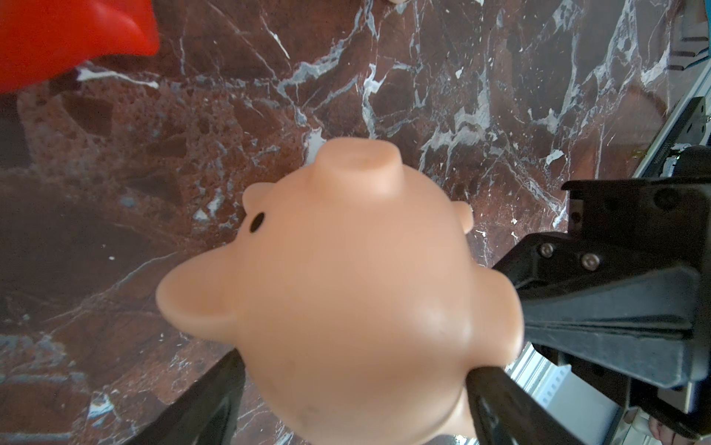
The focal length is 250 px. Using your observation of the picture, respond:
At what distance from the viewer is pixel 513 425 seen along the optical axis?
0.064 m

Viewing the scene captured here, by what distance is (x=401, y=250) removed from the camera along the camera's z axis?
69 mm

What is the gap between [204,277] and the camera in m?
0.079

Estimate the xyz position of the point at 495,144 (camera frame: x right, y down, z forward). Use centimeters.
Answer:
(11.9, -6.1, 21.0)

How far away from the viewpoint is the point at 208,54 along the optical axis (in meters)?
0.118

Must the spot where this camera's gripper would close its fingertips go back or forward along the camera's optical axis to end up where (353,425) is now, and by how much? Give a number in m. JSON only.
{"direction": "back", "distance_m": 0.021}

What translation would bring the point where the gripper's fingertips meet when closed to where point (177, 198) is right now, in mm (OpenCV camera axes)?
(-89, -61, 30)

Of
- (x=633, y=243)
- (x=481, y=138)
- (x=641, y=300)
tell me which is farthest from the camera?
(x=481, y=138)

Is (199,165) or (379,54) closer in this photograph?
(199,165)

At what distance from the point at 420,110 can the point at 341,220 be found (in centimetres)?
13.5

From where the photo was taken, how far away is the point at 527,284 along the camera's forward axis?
135 mm

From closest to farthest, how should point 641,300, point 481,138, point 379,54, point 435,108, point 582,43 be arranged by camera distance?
1. point 641,300
2. point 379,54
3. point 435,108
4. point 481,138
5. point 582,43

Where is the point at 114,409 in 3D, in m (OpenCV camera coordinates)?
(-0.129, 0.095, 0.134)

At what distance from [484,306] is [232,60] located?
0.148m

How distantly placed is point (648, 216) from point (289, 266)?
5.78 inches

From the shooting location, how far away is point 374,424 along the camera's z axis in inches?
2.92

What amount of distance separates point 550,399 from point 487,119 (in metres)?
0.397

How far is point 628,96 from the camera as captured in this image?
28.1 centimetres

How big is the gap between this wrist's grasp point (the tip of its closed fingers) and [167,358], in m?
0.115

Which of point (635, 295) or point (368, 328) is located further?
point (635, 295)

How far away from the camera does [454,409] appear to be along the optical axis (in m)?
0.082

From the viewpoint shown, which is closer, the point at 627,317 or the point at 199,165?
the point at 627,317

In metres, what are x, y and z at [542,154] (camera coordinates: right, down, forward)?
(0.181, -0.060, 0.239)

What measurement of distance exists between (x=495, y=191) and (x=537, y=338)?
14.9 cm

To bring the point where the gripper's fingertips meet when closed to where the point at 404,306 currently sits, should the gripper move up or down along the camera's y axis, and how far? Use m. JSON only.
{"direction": "up", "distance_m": 0.029}

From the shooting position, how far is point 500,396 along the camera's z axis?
7.1cm

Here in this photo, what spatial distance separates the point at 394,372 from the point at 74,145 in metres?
0.153
